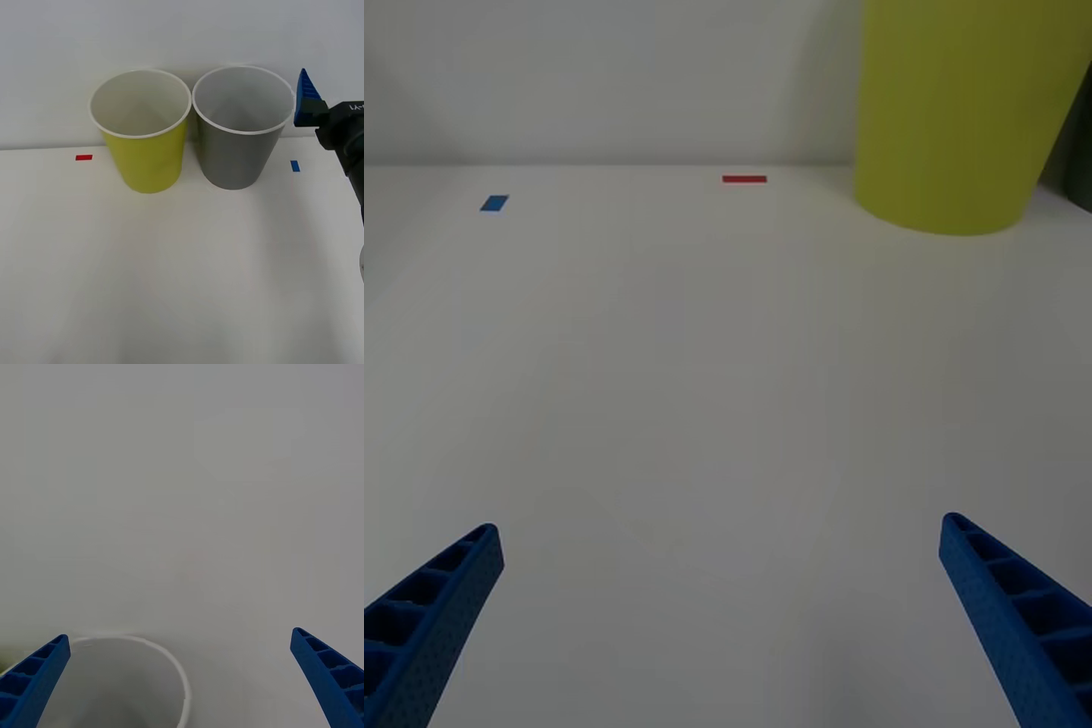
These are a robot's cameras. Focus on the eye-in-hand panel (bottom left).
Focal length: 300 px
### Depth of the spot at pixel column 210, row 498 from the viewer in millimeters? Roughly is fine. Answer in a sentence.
The spot at pixel column 210, row 498 appears at a camera distance of 319 millimeters.

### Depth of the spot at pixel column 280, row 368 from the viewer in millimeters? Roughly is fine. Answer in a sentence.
The spot at pixel column 280, row 368 appears at a camera distance of 280 millimeters.

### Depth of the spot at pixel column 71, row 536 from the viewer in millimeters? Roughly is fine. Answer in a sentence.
The spot at pixel column 71, row 536 appears at a camera distance of 335 millimeters.

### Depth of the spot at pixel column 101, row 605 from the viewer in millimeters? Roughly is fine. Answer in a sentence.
The spot at pixel column 101, row 605 appears at a camera distance of 361 millimeters.

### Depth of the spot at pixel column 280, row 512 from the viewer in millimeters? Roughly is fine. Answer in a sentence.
The spot at pixel column 280, row 512 appears at a camera distance of 323 millimeters.

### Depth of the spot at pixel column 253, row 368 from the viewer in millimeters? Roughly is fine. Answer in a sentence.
The spot at pixel column 253, row 368 appears at a camera distance of 281 millimeters.

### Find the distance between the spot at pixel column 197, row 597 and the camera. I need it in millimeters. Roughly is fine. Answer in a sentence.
From where the picture was taken, the spot at pixel column 197, row 597 is about 356 millimeters away.

